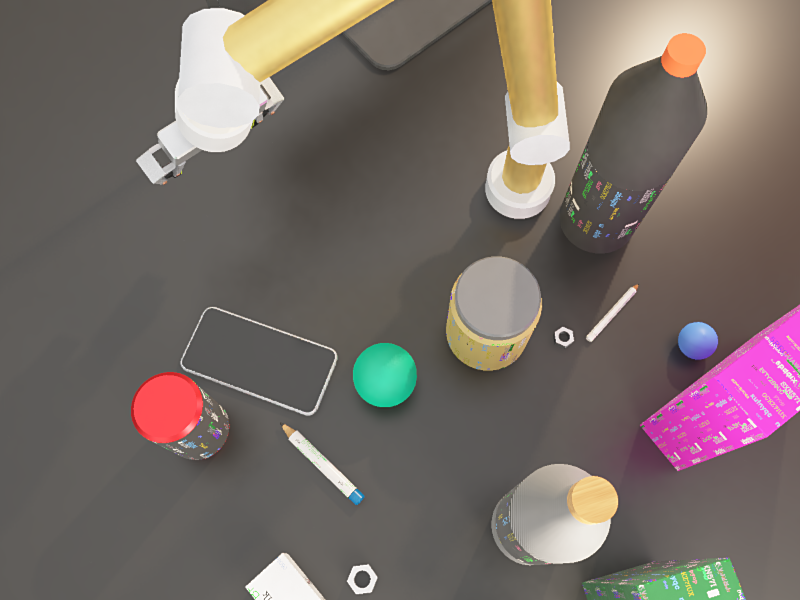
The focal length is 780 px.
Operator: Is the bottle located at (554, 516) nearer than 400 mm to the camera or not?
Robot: No
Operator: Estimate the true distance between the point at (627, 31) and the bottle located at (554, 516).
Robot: 676 mm
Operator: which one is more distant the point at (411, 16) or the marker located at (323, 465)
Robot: The point at (411, 16)
